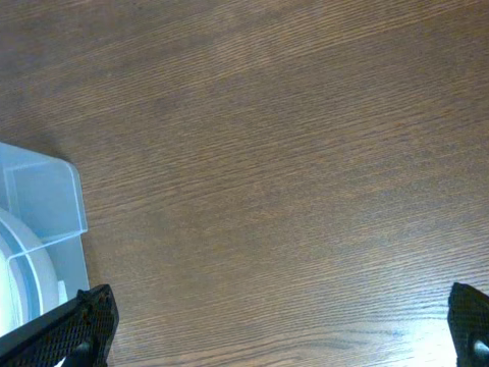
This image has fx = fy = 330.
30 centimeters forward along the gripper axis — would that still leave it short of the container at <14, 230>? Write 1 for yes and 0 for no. 0
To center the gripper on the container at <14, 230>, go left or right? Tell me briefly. Hmm, left.
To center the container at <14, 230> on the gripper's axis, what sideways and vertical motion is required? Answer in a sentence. You'd move 22.2 centimeters to the left and 8.1 centimeters down.
